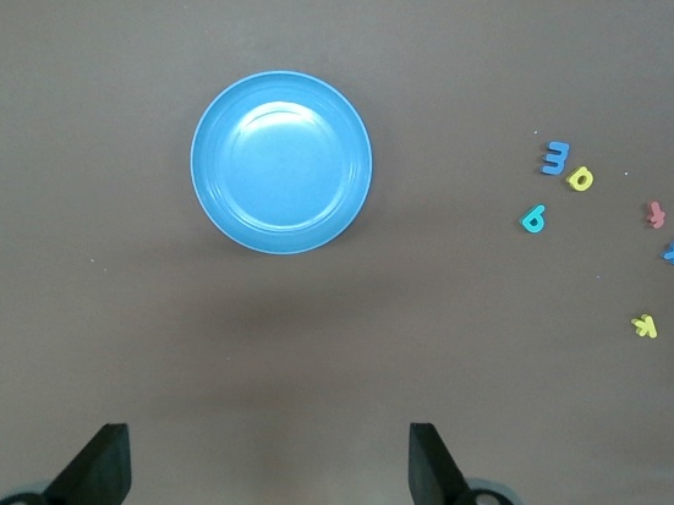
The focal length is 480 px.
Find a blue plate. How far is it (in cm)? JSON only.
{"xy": [281, 162], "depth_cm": 53.3}
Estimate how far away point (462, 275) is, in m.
0.581
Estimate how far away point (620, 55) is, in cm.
52.2
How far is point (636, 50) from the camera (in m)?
0.521
